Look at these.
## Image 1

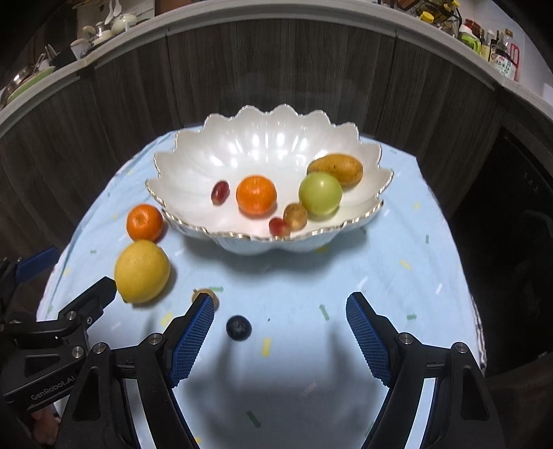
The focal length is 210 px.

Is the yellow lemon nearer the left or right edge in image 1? left
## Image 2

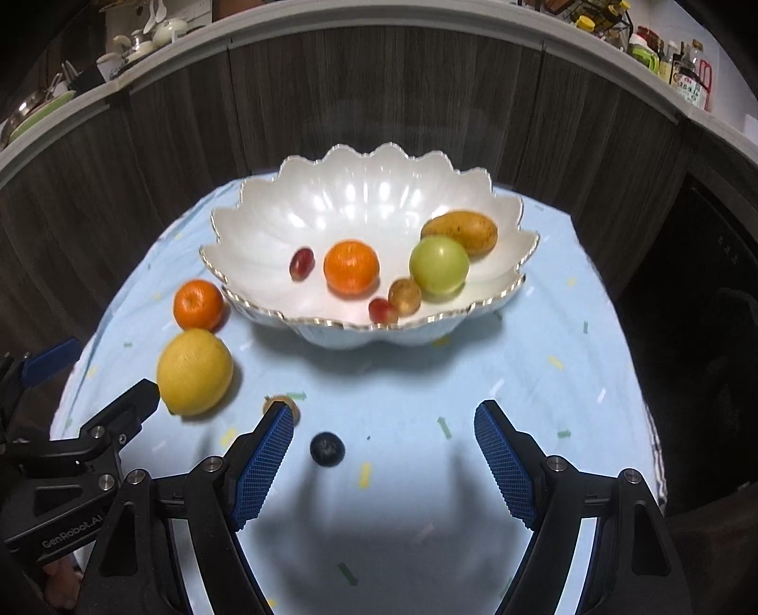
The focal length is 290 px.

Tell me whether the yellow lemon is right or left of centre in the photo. left
